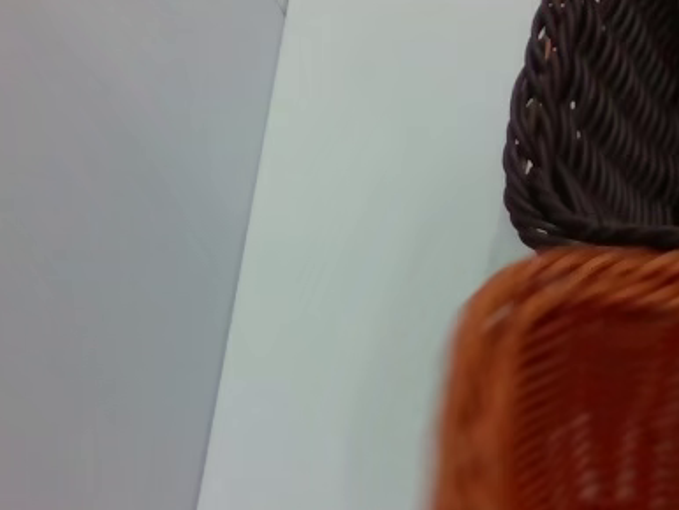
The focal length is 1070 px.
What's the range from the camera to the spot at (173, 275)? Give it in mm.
553 millimeters

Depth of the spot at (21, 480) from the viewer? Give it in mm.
433 millimeters

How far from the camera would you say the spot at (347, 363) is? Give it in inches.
21.7 inches

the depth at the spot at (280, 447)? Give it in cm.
54.2 centimeters

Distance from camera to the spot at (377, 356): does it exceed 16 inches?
yes

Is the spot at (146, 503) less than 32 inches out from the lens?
yes

